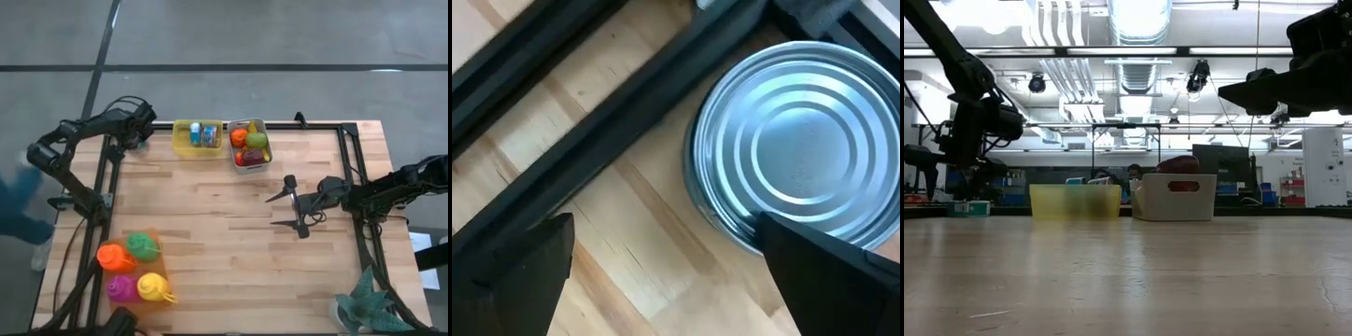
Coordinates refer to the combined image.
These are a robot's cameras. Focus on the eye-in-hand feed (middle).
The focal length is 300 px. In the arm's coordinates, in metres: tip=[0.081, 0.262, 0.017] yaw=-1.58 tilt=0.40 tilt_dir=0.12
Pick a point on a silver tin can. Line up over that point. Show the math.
Silver tin can: at (811, 148)
Where the gripper would land: (667, 216)
Gap right in the image ≈ 0.049 m
Gap up in the image ≈ 0.026 m
Image right, in the arm's axes = (cos(yaw), sin(yaw)) = (cos(-1.58), sin(-1.58)) = (-0.009, -1.000)
Image up, in the arm's axes = (-sin(yaw), cos(yaw)) = (1.000, -0.009)
Move = gap right × image right + gap up × image up = 0.049 × (-0.009, -1.000) + 0.026 × (1.000, -0.009) = (0.026, -0.049) m
New position = tip + move = (0.081, 0.262) + (0.026, -0.049) = (0.107, 0.213) m
Distance to move = √(0.026² + (-0.049)²) = 0.055 m
Lined up before the move (within 0.02 m)? 0.055 ≥ 0.02, so no
